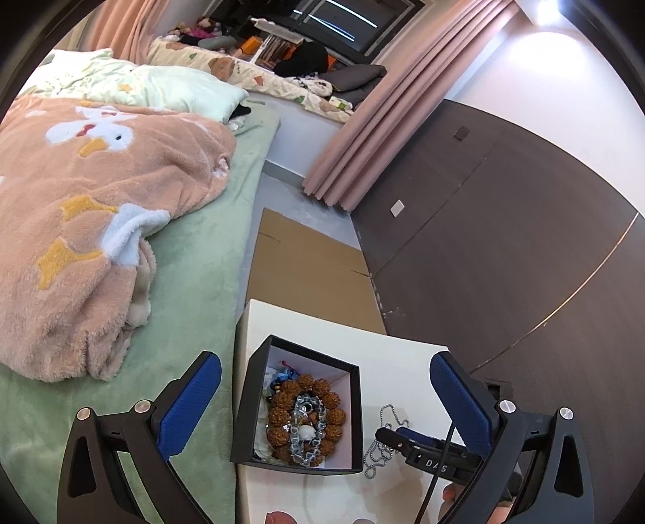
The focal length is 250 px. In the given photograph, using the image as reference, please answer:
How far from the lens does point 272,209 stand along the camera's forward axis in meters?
1.333

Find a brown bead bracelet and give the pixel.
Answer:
(304,419)

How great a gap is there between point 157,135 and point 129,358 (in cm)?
31.5

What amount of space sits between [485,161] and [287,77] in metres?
1.345

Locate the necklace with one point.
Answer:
(385, 454)

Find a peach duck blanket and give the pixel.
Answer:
(81,202)

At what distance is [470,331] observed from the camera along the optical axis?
782 millimetres

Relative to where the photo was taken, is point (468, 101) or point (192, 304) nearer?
point (192, 304)

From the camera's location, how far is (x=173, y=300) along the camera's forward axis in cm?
23.9

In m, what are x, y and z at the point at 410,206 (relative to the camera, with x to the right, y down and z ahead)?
(0.482, -0.412, 1.286)

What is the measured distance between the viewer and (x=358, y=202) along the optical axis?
5.907 feet

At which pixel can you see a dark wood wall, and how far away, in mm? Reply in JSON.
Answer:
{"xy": [504, 242], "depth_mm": 748}

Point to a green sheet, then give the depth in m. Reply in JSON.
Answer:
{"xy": [182, 262], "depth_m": 0.276}

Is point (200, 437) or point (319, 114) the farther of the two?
point (319, 114)

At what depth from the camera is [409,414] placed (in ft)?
1.055

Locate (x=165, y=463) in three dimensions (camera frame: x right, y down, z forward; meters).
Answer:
(-0.041, 0.047, 0.041)

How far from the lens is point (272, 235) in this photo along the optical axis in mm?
1179

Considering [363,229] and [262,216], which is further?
[363,229]

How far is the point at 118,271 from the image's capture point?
6.60 inches

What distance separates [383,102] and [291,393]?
153.7cm

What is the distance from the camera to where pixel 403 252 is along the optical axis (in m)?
1.241

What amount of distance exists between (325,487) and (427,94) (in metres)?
1.793
